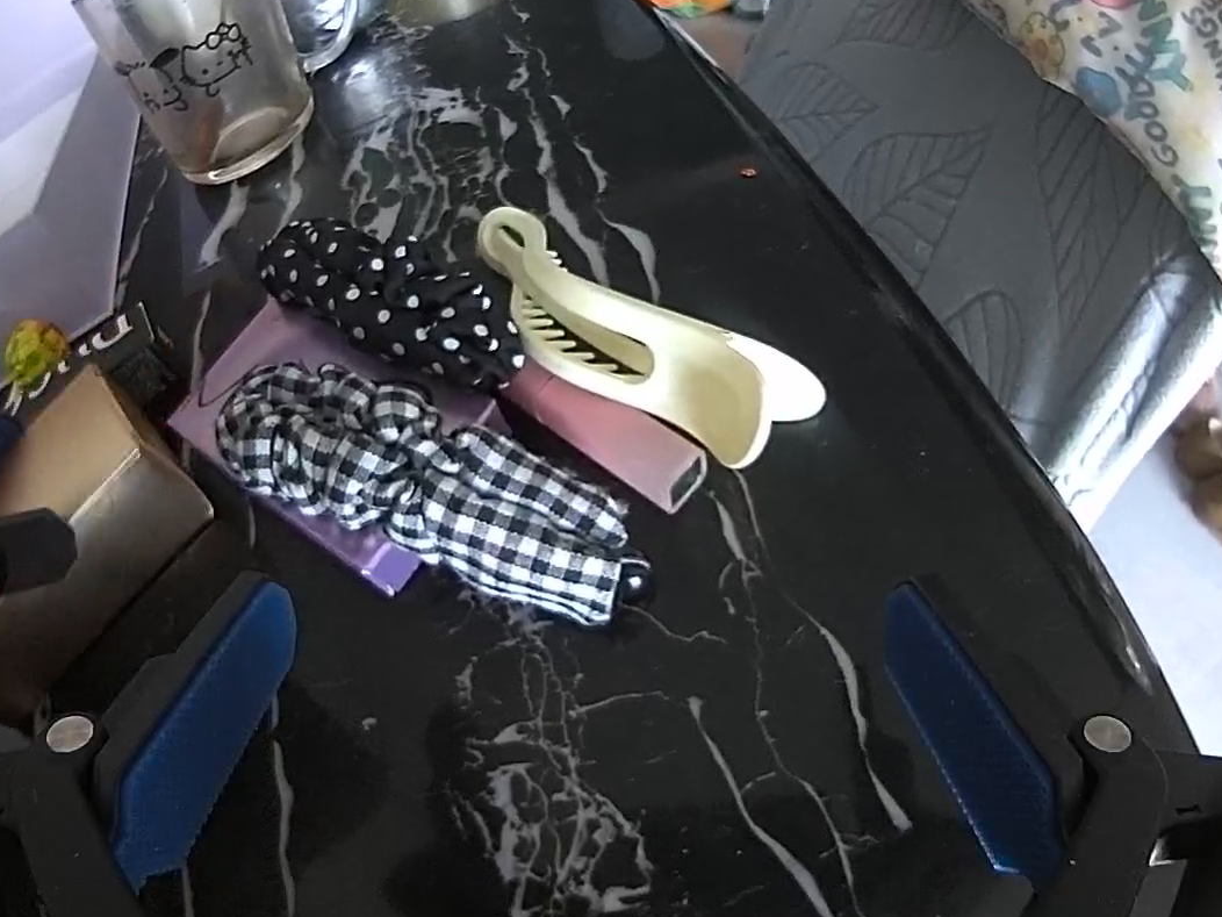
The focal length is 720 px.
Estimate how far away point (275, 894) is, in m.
0.112
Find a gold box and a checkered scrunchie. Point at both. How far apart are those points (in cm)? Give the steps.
Gold box: pixel (91, 458), depth: about 14.8 cm
Checkered scrunchie: pixel (349, 448), depth: about 13.1 cm
Gap across the image: about 8.0 cm
Depth gap = 14.8 - 13.1 = 1.7 cm
Straight-line distance = sqrt(gap across the image^2 + depth gap^2) = sqrt(8.0^2 + 1.7^2) = 8.2 cm
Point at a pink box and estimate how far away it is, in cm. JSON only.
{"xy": [278, 337], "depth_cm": 19.0}
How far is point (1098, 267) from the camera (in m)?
0.253
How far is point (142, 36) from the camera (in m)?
0.217
